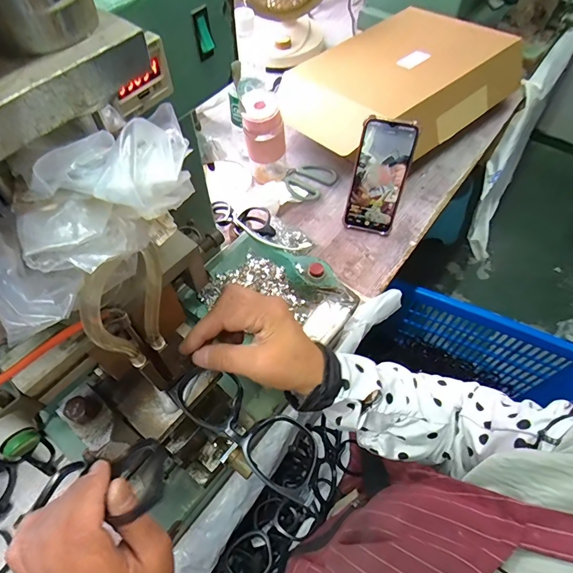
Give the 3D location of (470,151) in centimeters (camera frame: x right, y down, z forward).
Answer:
(35.8, -26.3, 77.4)

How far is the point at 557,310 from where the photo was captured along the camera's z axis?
1472 millimetres

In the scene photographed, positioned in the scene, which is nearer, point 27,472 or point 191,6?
point 191,6

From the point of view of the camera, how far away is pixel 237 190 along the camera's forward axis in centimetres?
71.7

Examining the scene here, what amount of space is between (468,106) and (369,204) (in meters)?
0.315

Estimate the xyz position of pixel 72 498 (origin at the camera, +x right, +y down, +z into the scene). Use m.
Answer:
(-0.124, 0.123, 0.211)

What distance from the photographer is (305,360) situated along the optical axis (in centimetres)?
29.3

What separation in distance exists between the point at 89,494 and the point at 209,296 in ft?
0.986

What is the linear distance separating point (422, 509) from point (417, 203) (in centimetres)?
53.2

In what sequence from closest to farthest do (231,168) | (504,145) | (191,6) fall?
(191,6)
(231,168)
(504,145)

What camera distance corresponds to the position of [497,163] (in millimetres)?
891

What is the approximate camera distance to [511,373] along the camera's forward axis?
1.091 m

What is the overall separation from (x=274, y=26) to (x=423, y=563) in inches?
39.15

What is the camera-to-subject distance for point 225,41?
0.942ft

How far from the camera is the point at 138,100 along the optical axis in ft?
0.789

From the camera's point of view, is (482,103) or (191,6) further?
(482,103)

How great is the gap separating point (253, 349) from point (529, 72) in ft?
3.172

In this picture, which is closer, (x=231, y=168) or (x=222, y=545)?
(x=222, y=545)

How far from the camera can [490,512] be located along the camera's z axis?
234 millimetres

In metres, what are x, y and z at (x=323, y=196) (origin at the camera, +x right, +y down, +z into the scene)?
(0.064, -0.159, 0.690)

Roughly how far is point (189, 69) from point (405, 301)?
904mm

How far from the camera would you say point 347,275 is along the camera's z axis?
1.976 ft

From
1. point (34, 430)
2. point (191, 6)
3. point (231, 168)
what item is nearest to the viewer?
point (34, 430)
